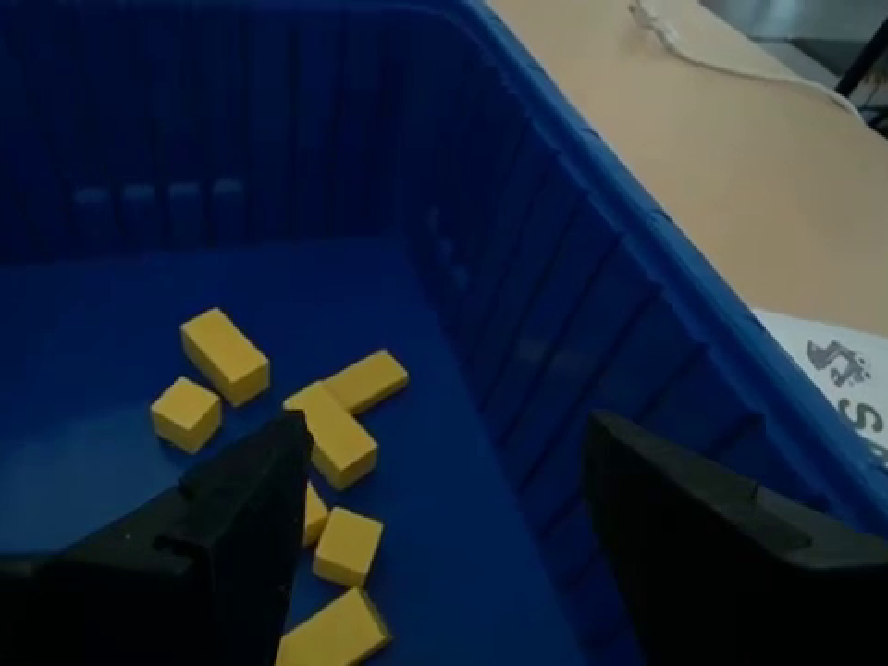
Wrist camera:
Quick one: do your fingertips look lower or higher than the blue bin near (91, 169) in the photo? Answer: Lower
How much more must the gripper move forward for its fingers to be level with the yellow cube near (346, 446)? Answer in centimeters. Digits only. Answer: 22.1
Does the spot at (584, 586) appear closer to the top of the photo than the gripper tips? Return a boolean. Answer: False
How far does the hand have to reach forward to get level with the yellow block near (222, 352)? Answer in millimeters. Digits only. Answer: 271
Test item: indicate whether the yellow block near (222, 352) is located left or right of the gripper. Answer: left
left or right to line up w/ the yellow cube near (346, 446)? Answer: left
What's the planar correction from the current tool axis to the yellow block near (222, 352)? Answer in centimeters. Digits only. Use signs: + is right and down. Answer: -12.0, 9.5
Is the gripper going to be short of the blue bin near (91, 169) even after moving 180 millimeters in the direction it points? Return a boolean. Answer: True
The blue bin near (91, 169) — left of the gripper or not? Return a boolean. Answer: True
